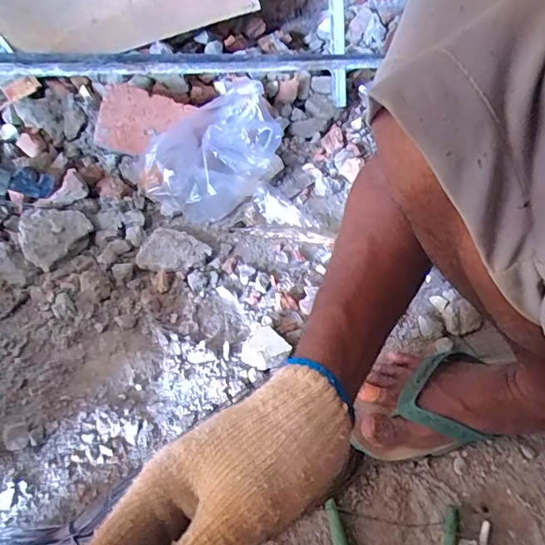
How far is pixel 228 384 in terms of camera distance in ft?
1.817

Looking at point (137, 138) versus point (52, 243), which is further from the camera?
point (137, 138)

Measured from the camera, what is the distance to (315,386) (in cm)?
26.4

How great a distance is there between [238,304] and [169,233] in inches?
6.27

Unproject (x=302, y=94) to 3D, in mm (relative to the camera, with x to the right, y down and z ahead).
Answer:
(63, -367, 979)

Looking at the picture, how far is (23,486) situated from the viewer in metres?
0.458

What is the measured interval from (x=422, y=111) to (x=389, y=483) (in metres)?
0.424

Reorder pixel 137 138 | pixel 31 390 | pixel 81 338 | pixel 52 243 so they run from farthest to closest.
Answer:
pixel 137 138, pixel 52 243, pixel 81 338, pixel 31 390

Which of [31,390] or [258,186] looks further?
[258,186]

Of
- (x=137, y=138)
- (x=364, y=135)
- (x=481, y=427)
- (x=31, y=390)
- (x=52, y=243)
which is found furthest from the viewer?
(x=364, y=135)

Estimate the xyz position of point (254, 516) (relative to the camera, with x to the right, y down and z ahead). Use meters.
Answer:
(-0.008, 0.106, 0.207)

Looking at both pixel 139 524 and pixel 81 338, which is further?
pixel 81 338

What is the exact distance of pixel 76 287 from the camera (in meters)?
0.630

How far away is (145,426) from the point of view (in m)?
0.511

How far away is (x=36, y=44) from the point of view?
0.778 m

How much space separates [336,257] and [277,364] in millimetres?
245

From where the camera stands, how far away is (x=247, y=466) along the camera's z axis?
0.726 feet

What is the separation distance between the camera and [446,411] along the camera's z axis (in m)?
0.483

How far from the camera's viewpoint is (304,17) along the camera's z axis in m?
1.202

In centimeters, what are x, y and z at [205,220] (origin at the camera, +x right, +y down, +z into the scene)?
(-10.7, -8.3, 75.9)

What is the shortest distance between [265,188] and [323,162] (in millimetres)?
173

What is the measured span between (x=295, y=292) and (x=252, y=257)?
0.303ft

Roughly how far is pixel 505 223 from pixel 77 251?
59.7 centimetres
